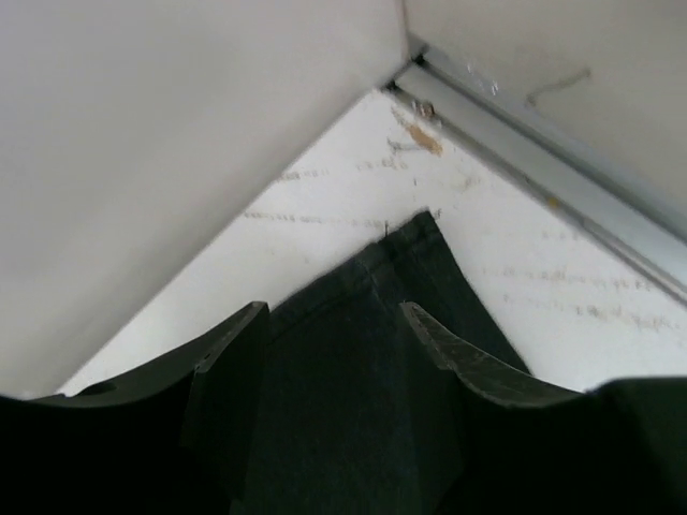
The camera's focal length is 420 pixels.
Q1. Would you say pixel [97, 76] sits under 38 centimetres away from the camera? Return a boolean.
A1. true

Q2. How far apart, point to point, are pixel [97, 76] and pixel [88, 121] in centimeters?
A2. approximately 2.2 centimetres

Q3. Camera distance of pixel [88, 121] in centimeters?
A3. approximately 19.5 centimetres

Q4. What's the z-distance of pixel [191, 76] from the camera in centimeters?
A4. approximately 21.3 centimetres

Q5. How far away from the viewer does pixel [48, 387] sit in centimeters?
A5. approximately 29.1 centimetres

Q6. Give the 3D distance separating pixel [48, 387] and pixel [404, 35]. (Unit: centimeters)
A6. approximately 34.6 centimetres

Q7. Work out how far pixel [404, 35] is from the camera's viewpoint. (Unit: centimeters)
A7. approximately 28.4 centimetres

